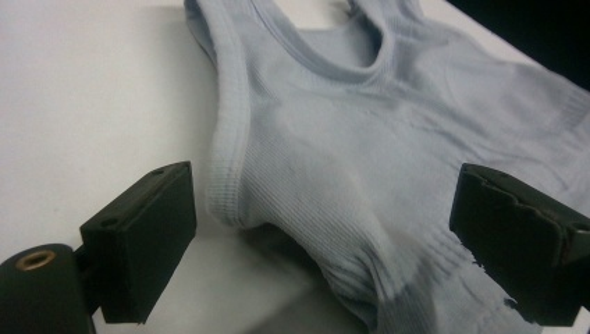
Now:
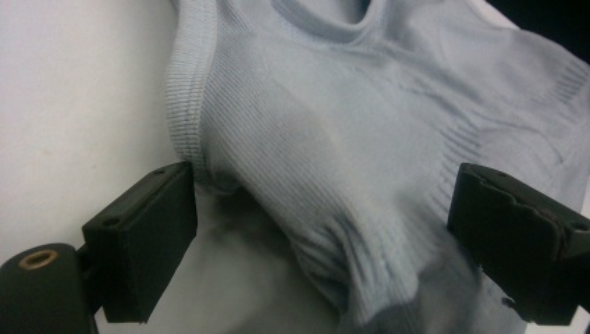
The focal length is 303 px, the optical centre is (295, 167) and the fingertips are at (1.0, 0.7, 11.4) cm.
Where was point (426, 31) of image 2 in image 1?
[433, 72]
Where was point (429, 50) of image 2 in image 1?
[436, 90]
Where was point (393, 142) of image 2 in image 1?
[408, 177]
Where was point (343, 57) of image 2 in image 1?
[358, 101]
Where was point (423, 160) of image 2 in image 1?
[437, 191]
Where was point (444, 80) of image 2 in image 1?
[452, 116]
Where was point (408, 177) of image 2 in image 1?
[424, 207]
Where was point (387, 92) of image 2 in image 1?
[400, 131]
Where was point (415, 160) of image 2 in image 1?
[429, 192]
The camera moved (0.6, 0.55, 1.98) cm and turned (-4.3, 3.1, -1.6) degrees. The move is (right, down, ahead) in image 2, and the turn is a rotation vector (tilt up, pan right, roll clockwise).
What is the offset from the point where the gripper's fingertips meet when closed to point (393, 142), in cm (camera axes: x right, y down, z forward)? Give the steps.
Match in image 1: (408, 177)
Lens distortion: small
Corrected for the turn = (408, 177) rotated by (4.3, -3.1, 1.6) degrees = (390, 157)
Parallax in y = 157 − 142 = 15 px
Pixels from centre = 157 − 167 = -10 px
Depth = (focal length × move down − pixels from centre × move ahead) / parallax = (303 × 0.55 − (-10) × 1.98) / 15 = (166.65 − (-19.8)) / 15 = 186.45 / 15 = 12.4 cm
Right of the camera = (x − centre x) × depth / focal length = (393 − 295) × 12.4 / 303 = 4.0 cm
Down from the camera = (y − centre y) × depth / focal length = (142 − 167) × 12.4 / 303 = -1.0 cm
From the fingertips = (right, down, depth) − fingertips = (4.0, -1.0, 12.4) − (1.0, 0.7, 11.4) = (3.0, -1.7, 1.0) cm
Between the fingers? no
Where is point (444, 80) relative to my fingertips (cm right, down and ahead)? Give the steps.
Match in image 1: (452, 116)
Lens distortion: small
Corrected for the turn = (452, 116) rotated by (4.3, -3.1, 1.6) degrees = (436, 98)
Parallax in y = 98 − 80 = 18 px
Pixels from centre = 98 − 167 = -69 px
Depth = (focal length × move down − pixels from centre × move ahead) / parallax = (303 × 0.55 − (-69) × 1.98) / 18 = (166.65 − (-136.62)) / 18 = 303.27 / 18 = 16.8 cm
Right of the camera = (x − centre x) × depth / focal length = (444 − 295) × 16.8 / 303 = 8.3 cm
Down from the camera = (y − centre y) × depth / focal length = (80 − 167) × 16.8 / 303 = -4.8 cm
From the fingertips = (right, down, depth) − fingertips = (8.3, -4.8, 16.8) − (1.0, 0.7, 11.4) = (7.3, -5.5, 5.4) cm
Between the fingers? no
